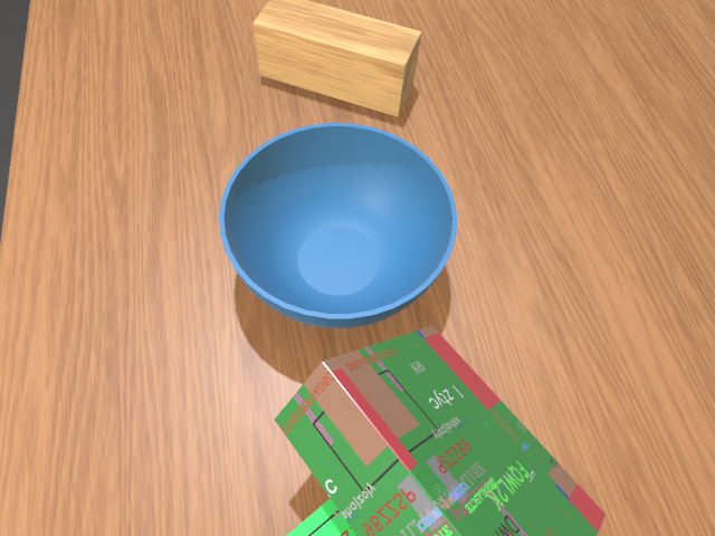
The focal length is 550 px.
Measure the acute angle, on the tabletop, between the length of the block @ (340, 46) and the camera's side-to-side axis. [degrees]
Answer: 20°
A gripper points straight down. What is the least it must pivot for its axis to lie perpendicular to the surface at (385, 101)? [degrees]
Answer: 90°
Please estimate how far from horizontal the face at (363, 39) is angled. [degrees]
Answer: 0°
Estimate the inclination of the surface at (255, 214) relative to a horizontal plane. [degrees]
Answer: 61°
